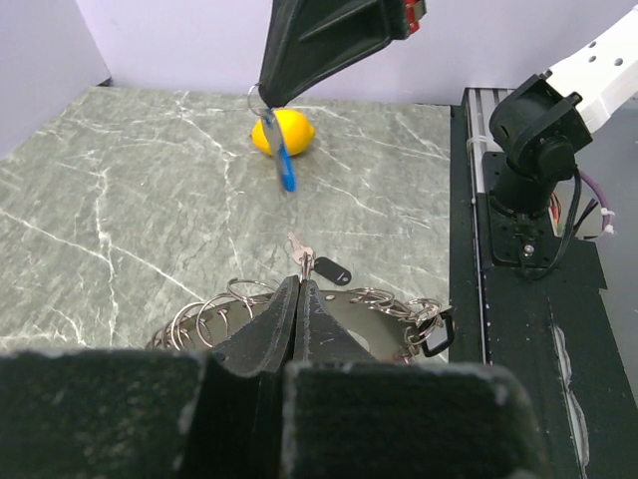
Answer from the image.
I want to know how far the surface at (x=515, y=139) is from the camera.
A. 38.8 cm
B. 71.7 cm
A.
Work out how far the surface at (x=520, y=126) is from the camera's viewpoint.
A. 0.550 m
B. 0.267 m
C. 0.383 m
C.
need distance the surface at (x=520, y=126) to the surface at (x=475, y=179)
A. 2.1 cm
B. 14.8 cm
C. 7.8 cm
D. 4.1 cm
B.
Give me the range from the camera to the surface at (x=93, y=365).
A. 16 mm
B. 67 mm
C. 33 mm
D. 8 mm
C.
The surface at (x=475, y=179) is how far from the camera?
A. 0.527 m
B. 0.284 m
A.
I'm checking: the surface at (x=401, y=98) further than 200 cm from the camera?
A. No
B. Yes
A.
